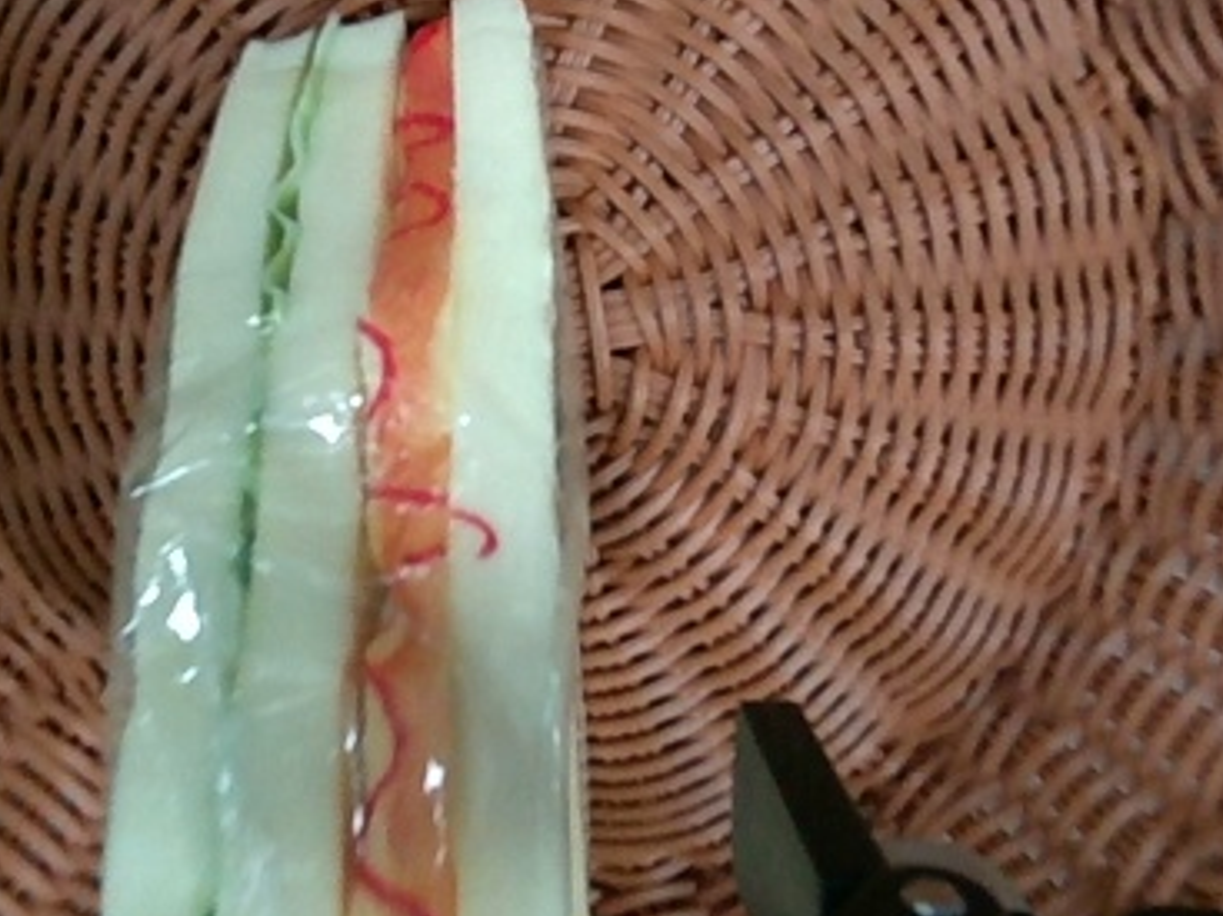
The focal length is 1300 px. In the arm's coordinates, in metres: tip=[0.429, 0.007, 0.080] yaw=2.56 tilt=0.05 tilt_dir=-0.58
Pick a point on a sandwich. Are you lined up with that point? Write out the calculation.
Sandwich: at (358, 527)
Spot straight below the gripper: (429, 723)
Gap right in the image ≈ -0.007 m
Gap up in the image ≈ 0.029 m
Image right, in the arm's axes = (cos(yaw), sin(yaw)) = (cos(2.56), sin(2.56)) = (-0.836, 0.549)
Image up, in the arm's axes = (-sin(yaw), cos(yaw)) = (-0.549, -0.836)
Move = gap right × image right + gap up × image up = -0.007 × (-0.836, 0.549) + 0.029 × (-0.549, -0.836) = (-0.010, -0.028) m
Target = tip + move = (0.429, 0.007) + (-0.010, -0.028) = (0.419, -0.021) m
Distance to move = √((-0.010)² + (-0.028)²) = 0.030 m
Lined up (within 0.02 m)? 0.030 ≥ 0.02, so no
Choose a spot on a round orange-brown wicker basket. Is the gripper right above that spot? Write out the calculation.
Round orange-brown wicker basket: at (951, 158)
Spot straight below the gripper: (429, 723)
Gap right in the image ≈ 0.080 m
Gap up in the image ≈ 0.068 m
Image right, in the arm's axes = (cos(yaw), sin(yaw)) = (cos(2.56), sin(2.56)) = (-0.836, 0.549)
Image up, in the arm's axes = (-sin(yaw), cos(yaw)) = (-0.549, -0.836)
Move = gap right × image right + gap up × image up = 0.080 × (-0.836, 0.549) + 0.068 × (-0.549, -0.836) = (-0.104, -0.013) m
Target = tip + move = (0.429, 0.007) + (-0.104, -0.013) = (0.325, -0.006) m
Distance to move = √((-0.104)² + (-0.013)²) = 0.105 m
Lined up (within 0.02 m)? 0.105 ≥ 0.02, so no
